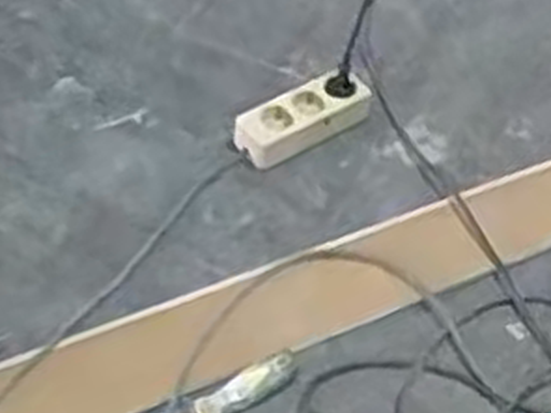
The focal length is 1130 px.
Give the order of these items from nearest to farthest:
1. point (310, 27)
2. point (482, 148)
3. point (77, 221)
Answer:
point (77, 221) → point (482, 148) → point (310, 27)

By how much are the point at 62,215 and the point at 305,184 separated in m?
0.263

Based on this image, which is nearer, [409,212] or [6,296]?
[6,296]

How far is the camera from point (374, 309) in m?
1.122

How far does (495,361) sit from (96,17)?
2.165ft

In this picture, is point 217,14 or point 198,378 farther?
point 217,14

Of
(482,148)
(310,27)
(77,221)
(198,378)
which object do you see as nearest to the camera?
(198,378)

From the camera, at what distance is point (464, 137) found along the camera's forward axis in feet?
4.299

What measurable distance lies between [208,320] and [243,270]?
80 millimetres

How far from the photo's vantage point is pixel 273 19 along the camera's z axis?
143.4 centimetres

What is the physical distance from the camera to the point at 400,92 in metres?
1.345

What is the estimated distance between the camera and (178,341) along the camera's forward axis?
3.540ft

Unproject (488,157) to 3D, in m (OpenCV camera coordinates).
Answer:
(0.237, -0.054, 1.287)

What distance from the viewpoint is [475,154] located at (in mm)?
1292

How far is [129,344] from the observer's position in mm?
1068

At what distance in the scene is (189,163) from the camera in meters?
1.250

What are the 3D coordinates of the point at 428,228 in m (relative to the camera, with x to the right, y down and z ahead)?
(0.159, 0.024, 1.195)

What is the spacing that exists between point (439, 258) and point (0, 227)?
0.455 m

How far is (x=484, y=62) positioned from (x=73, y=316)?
62.5 cm

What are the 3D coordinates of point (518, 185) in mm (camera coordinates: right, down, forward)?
(262, -22, 1249)

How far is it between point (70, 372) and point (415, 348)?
330mm

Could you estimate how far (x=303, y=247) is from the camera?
1167 millimetres
